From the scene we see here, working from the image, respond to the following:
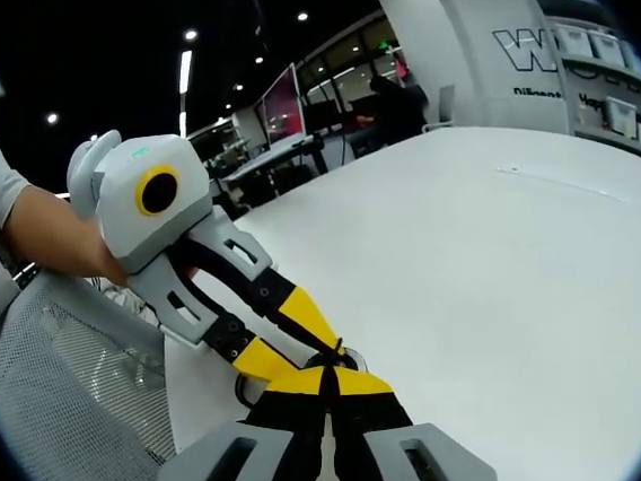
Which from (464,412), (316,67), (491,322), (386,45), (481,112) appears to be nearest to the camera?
(464,412)

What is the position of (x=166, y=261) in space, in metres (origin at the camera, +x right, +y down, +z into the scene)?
(-0.097, 0.012, 0.127)

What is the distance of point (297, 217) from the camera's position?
1.388 ft

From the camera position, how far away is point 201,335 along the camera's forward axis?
111 mm

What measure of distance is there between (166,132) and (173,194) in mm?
5158

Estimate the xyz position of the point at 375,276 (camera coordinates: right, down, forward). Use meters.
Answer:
(0.051, 0.033, 0.217)

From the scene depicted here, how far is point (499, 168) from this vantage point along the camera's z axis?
34.2 centimetres

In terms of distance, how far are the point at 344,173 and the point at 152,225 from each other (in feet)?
1.79

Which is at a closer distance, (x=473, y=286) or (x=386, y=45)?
(x=473, y=286)

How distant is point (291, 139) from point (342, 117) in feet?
6.93

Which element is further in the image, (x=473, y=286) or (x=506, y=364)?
(x=473, y=286)

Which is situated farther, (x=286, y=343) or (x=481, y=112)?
(x=481, y=112)

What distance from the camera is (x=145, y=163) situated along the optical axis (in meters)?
0.09

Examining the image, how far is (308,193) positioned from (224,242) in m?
0.41

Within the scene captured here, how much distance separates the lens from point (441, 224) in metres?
0.25

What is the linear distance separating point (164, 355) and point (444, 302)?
0.30 metres

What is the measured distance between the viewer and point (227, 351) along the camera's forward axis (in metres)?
0.11

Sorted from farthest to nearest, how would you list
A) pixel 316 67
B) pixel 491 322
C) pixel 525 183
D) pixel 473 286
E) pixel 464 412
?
1. pixel 316 67
2. pixel 525 183
3. pixel 473 286
4. pixel 491 322
5. pixel 464 412

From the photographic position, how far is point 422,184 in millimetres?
376

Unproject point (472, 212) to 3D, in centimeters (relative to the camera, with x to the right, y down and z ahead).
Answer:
(18.6, -3.6, 25.0)

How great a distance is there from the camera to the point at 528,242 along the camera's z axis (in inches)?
6.70

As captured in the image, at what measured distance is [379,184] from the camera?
43.9cm

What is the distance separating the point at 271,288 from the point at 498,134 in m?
0.86
